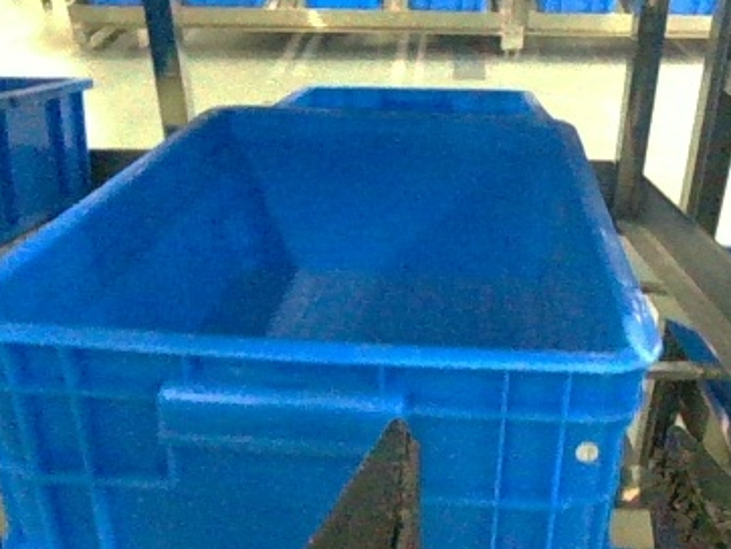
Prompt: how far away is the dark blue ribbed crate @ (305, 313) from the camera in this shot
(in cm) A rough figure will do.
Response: 73 centimetres.

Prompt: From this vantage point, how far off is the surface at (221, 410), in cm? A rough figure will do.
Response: 35 centimetres.

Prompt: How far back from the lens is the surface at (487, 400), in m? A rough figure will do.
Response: 0.34 metres.

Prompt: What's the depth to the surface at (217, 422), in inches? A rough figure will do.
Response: 14 inches.

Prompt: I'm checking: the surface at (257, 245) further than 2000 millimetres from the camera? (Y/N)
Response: N.

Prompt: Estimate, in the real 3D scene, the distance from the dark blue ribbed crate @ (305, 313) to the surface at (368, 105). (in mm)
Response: 454 millimetres.

